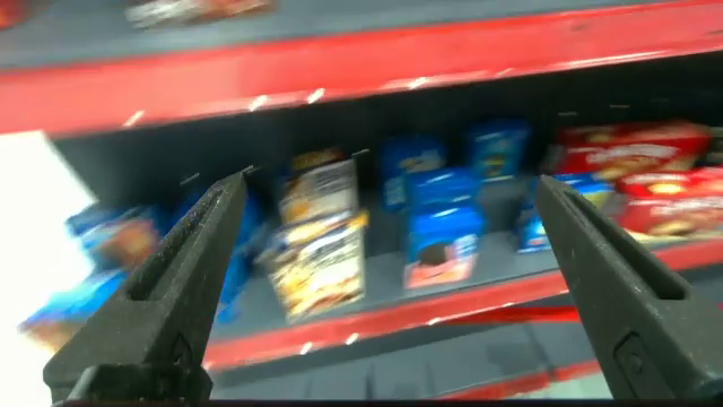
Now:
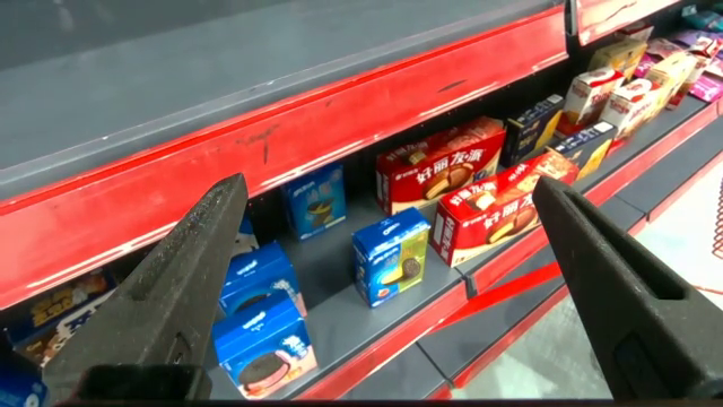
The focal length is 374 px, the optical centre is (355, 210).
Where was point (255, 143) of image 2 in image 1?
[584, 31]
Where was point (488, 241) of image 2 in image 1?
[653, 232]
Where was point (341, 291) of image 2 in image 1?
[496, 233]
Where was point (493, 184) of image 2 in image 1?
[682, 177]
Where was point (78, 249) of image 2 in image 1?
[465, 66]
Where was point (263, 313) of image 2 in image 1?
[454, 212]
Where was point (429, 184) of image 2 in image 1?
[599, 166]
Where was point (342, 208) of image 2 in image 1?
[513, 168]
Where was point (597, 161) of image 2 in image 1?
out of view
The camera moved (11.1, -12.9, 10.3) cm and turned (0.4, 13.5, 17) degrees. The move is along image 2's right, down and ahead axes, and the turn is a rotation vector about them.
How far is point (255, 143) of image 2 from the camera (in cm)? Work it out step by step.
Match in image 1: (584, 31)
Lens distortion: small
With the camera's turn undone = (584, 31) rotated by (-0.4, -13.5, -17) degrees = (423, 8)
Disparity in x = 423 - 255 = 168 px
Pixels from centre = 423 - 355 = 68 px
Depth = (focal length * move right - pixels from centre * move ahead) / disparity = (374 * 11.1 - 68 * 10.3) / 168 = (4151.4 - 700.4) / 168 = 3451 / 168 = 20.5 cm
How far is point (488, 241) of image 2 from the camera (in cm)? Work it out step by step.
Match in image 1: (653, 232)
Lens distortion: small
With the camera's turn undone = (653, 232) rotated by (-0.4, -13.5, -17) degrees = (526, 167)
Disparity in y = 167 - 241 = -74 px
Pixels from centre = 167 - 210 = -43 px
Depth = (focal length * move down - pixels from centre * move ahead) / disparity = (374 * (-12.9) - (-43) * 10.3) / (-74) = (-4824.6 - (-442.9)) / (-74) = -4381.7 / (-74) = 59.2 cm
